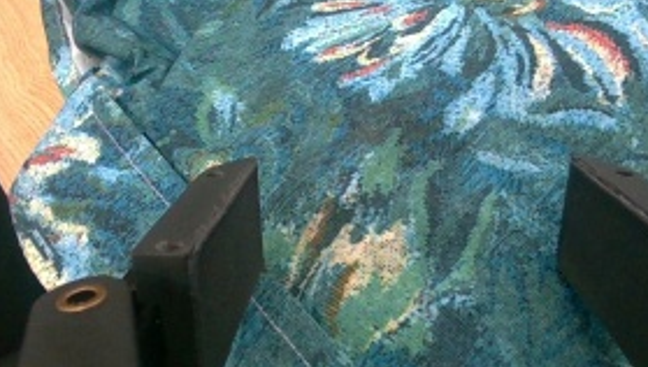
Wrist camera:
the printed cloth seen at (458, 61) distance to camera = 10.7 cm.
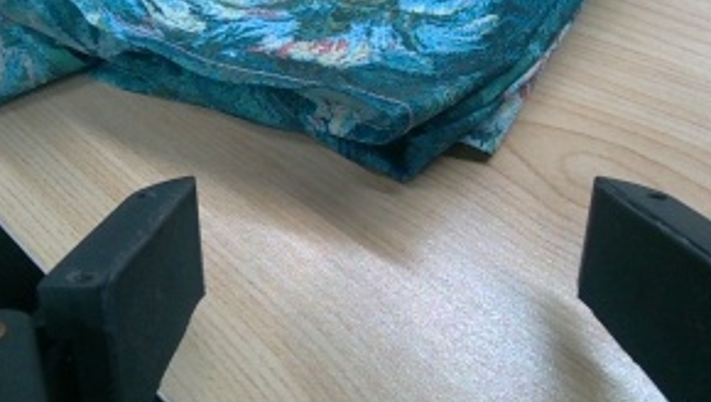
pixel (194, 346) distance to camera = 12.0 cm.
